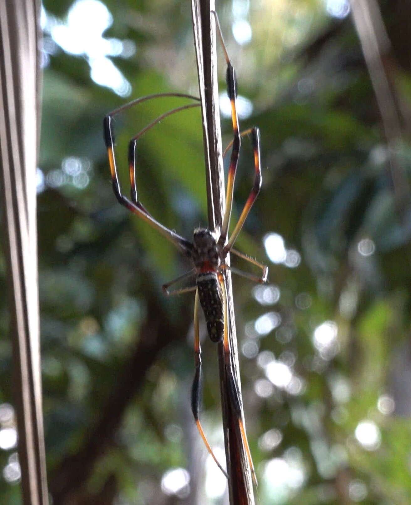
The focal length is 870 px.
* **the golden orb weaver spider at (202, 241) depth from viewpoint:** 235 mm
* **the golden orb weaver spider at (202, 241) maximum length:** 125 mm
